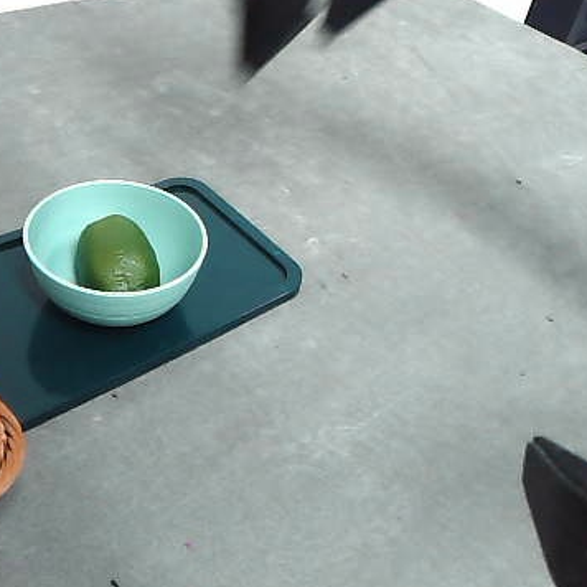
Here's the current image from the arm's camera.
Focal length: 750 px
The distance from the fingertips to the teal bowl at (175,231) is 430 mm.
